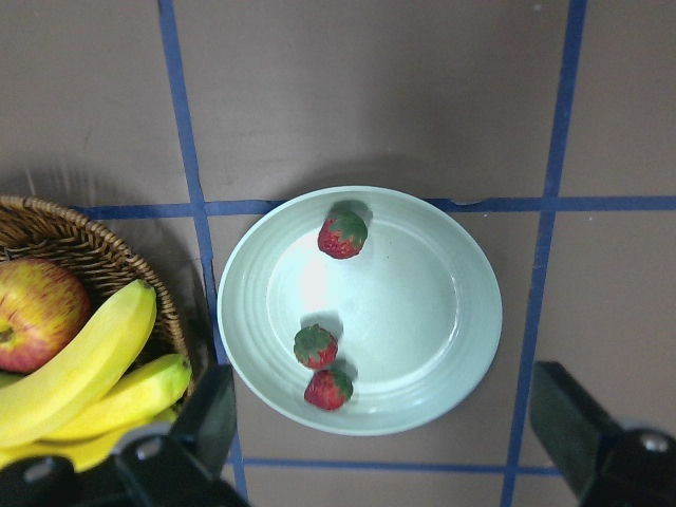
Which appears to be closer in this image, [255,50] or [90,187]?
[255,50]

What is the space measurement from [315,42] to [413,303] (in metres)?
0.185

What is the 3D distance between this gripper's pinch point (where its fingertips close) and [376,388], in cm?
23.4

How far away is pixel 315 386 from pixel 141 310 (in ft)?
0.442

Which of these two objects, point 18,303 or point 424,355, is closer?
point 18,303

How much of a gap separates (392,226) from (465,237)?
0.048m

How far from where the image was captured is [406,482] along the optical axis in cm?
43.2

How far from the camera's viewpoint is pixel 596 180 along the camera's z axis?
316 mm

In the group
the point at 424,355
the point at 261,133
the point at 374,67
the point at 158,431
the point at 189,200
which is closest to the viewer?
the point at 158,431

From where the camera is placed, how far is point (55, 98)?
32.1 centimetres

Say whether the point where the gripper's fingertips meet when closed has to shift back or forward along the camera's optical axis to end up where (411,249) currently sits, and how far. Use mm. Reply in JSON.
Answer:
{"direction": "forward", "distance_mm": 178}

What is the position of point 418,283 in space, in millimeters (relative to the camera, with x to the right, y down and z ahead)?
(51, 22, 347)

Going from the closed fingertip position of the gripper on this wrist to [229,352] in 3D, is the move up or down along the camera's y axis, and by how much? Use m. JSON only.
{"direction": "down", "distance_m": 0.033}

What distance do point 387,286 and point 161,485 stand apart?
27.2 centimetres

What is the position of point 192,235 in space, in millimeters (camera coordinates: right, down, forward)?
(-110, -12, 352)

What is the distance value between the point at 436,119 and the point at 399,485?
31.4cm

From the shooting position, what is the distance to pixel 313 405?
375mm

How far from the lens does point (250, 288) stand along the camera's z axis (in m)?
0.350

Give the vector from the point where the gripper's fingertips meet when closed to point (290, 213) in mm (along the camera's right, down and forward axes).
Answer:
(-47, -63, 159)

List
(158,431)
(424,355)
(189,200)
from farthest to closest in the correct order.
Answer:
(424,355), (189,200), (158,431)

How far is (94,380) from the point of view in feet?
1.019

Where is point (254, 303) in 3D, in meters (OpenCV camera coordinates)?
(-0.067, 0.037, 0.356)

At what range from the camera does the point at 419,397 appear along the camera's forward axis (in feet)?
1.229

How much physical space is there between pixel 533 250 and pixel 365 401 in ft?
0.556

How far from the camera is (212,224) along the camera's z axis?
1.140 ft

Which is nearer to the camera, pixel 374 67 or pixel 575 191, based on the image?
pixel 374 67

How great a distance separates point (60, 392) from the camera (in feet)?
1.006
